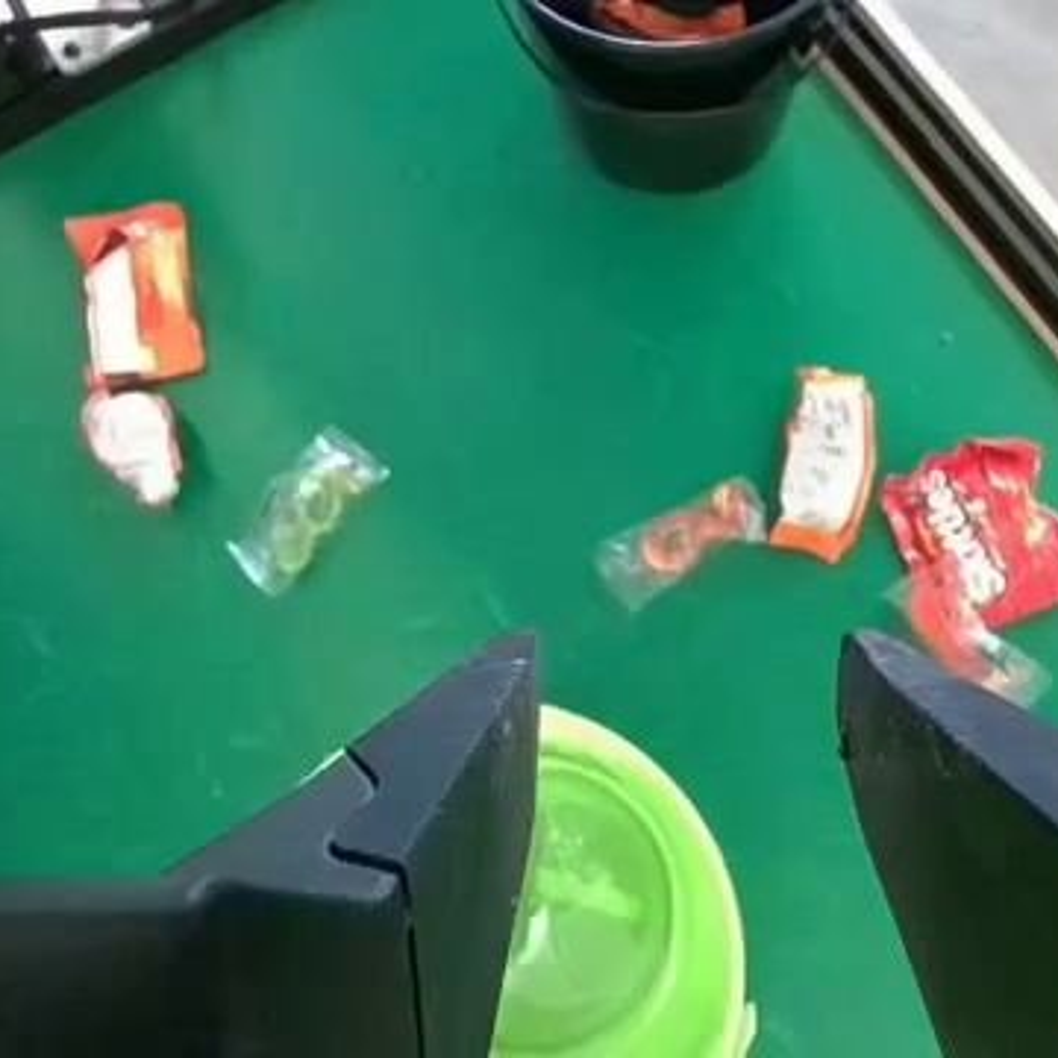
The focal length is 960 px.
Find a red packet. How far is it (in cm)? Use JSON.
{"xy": [971, 524], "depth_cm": 39.6}
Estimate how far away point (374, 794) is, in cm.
6.9
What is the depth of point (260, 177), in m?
0.471
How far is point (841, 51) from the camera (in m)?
0.466
